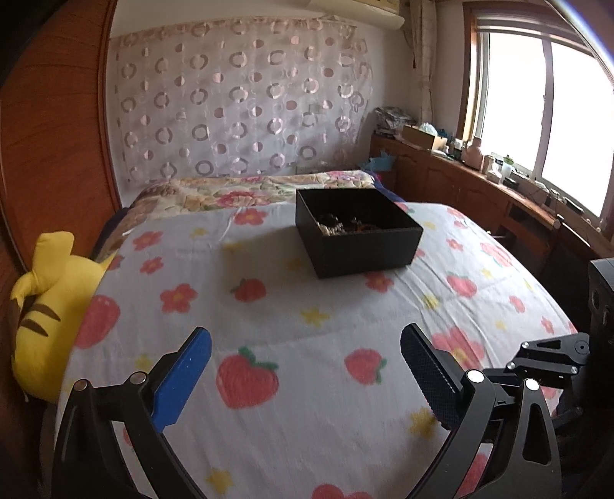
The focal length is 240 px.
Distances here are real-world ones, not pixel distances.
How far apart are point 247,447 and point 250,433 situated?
11 mm

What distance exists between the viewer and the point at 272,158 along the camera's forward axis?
1.951 m

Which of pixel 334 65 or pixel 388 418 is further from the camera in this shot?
pixel 334 65

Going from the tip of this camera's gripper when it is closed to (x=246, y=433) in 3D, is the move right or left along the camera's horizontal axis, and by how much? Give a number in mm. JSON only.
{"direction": "left", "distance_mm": 41}

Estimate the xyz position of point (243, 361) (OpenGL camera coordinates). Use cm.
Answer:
(-5.1, -8.0, -17.4)

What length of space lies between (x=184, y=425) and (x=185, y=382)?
0.296ft

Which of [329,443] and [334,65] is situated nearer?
[329,443]

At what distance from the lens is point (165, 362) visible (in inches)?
2.94

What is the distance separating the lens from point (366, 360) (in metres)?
0.181

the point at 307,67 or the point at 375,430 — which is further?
the point at 307,67

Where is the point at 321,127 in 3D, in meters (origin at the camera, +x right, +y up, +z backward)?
(0.131, 1.202, -1.874)

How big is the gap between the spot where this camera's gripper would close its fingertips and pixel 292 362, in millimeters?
66

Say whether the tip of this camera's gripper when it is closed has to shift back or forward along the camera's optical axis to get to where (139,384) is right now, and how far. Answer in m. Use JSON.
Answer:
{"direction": "back", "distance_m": 0.072}

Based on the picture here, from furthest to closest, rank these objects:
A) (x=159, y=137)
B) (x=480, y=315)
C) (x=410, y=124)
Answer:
(x=410, y=124) > (x=159, y=137) > (x=480, y=315)

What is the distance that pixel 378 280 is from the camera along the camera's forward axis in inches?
10.36

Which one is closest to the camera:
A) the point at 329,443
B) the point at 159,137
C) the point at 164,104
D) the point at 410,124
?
the point at 329,443

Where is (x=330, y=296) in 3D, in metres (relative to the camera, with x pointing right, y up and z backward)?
(0.025, -0.036, -0.239)

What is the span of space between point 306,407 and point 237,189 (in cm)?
119.0

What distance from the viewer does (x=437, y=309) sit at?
22.8cm

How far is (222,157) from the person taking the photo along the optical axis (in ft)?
5.905

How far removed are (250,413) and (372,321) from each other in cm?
13.8

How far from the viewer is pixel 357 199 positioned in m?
0.344

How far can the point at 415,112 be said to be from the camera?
176.2cm

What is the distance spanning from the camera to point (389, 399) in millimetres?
151

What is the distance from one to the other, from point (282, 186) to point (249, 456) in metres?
1.242

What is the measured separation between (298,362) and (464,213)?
1.554 metres

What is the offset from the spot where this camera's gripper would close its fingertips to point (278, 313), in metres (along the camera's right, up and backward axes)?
(-0.026, -0.014, -0.086)
